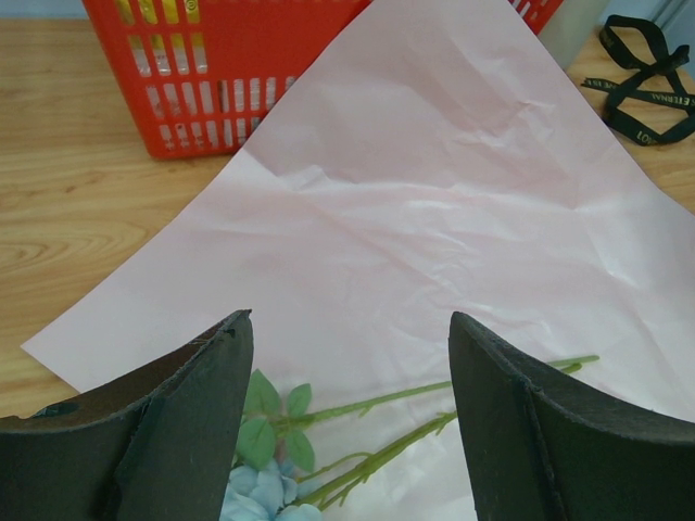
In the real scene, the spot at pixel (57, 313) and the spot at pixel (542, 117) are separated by 49cm, point to point.
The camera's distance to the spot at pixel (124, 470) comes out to 6cm.
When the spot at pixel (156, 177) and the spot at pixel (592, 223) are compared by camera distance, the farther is the spot at pixel (592, 223).
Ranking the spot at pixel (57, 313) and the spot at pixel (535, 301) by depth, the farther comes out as the spot at pixel (535, 301).
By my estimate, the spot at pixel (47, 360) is 37cm from the camera.
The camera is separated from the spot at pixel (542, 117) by 48cm.
